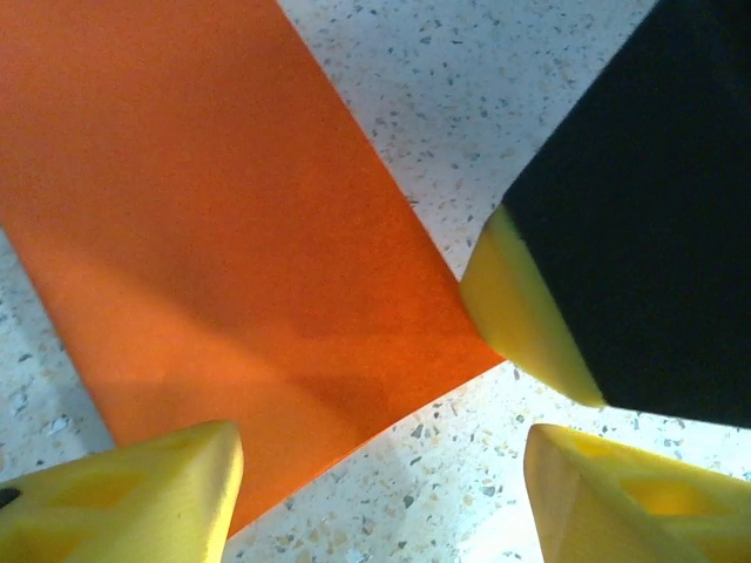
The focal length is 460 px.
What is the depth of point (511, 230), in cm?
7.0
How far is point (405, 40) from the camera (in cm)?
16.3
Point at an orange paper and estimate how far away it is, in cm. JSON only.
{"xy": [230, 260], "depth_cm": 12.8}
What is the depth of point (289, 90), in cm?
14.5
